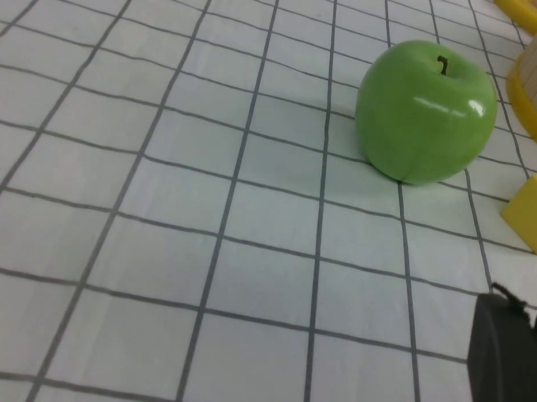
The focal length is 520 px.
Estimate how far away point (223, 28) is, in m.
0.364
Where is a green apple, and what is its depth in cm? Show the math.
Location: (425, 101)
Edges: (391, 177), (454, 52)
Span in the image = sqrt((454 - 391)^2 + (177 - 52)^2) = 140 px
Actual span ≈ 7.7 cm
Depth = focal length * actual span / span in the image = 520 * 7.7 / 140 = 28.6 cm
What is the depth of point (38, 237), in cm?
21.5
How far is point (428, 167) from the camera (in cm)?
28.5
